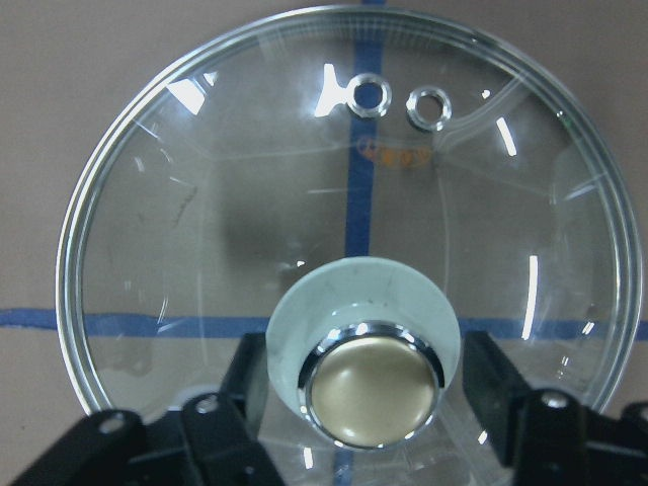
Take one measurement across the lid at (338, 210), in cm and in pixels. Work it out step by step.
Physical span ≈ 22.3 cm
Endpoints: (66, 217), (627, 203)
Span in pixels = √((627 - 66)² + (217 - 203)²) = 561 px
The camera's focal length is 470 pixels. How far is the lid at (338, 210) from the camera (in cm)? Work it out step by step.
Distance = focal length · physical span / span in pixels = 470 · 22.3 / 561 = 18.7 cm
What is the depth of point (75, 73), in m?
0.172
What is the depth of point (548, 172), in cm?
19.0
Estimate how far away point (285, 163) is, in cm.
18.3
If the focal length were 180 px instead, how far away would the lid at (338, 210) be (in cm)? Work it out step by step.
Distance = focal length · physical span / span in pixels = 180 · 22.3 / 561 = 7.2 cm
